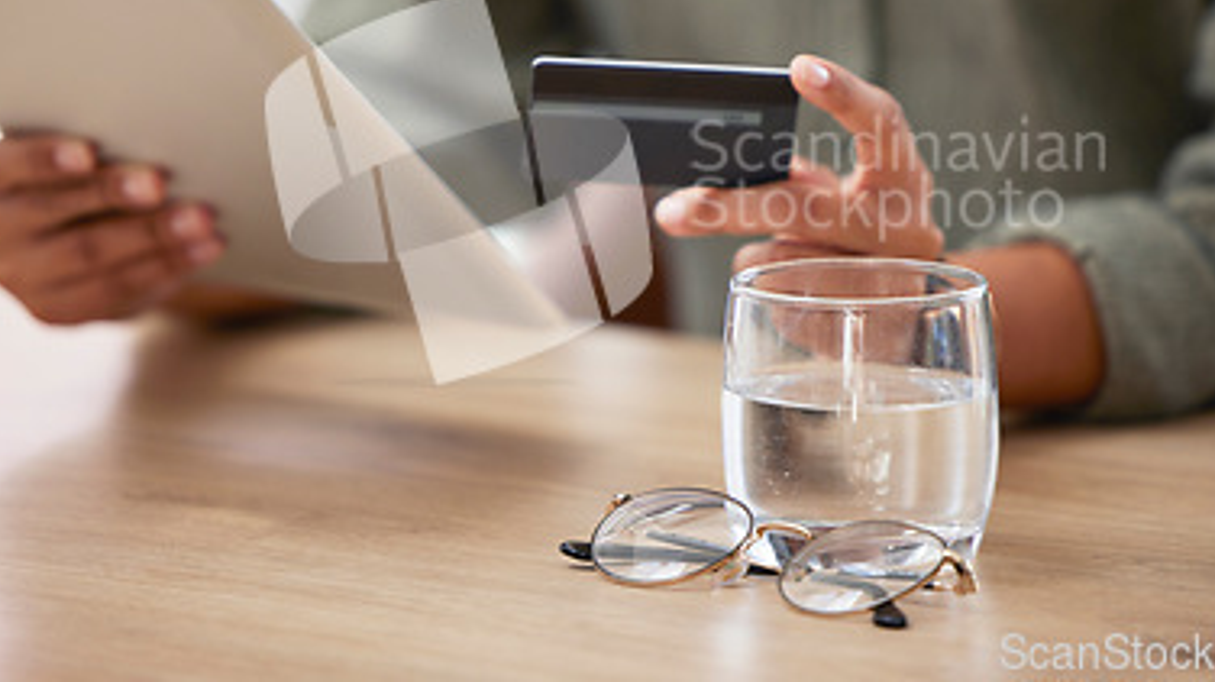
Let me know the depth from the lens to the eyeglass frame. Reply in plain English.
The depth is 75.6 cm.
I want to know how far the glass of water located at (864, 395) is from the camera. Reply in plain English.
It's roughly 74.9 cm from the lens.
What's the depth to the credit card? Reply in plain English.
Its depth is about 82.1 cm.
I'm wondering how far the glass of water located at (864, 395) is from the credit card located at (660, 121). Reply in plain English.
Estimated: 12.4 cm.
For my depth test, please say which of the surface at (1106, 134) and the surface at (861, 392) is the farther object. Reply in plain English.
The surface at (1106, 134) is the farther one.
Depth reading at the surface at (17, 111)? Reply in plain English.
The camera is 94.5 cm from the surface at (17, 111).
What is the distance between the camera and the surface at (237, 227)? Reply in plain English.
97.1 cm, roughly.
